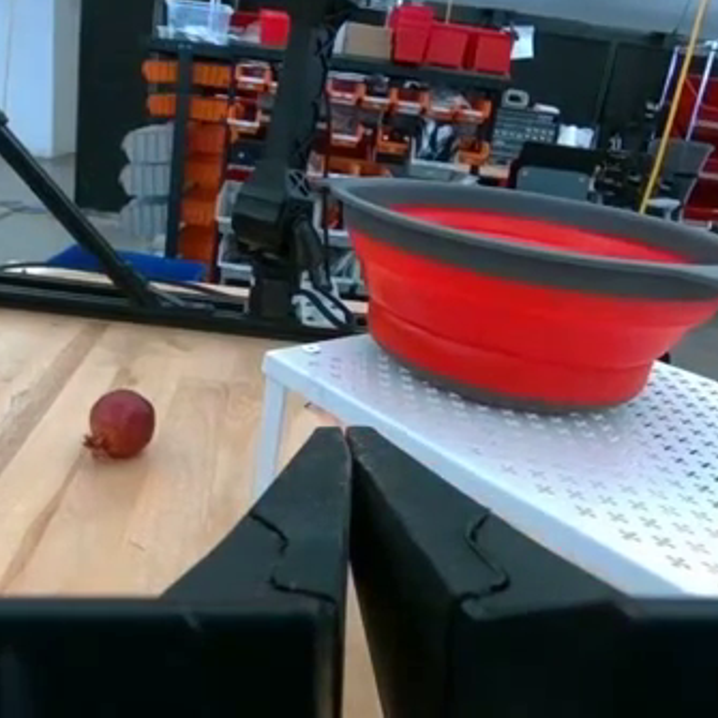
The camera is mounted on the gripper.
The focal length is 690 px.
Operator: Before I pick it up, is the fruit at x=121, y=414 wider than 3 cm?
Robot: yes
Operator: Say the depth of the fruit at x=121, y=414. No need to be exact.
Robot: ~49 cm
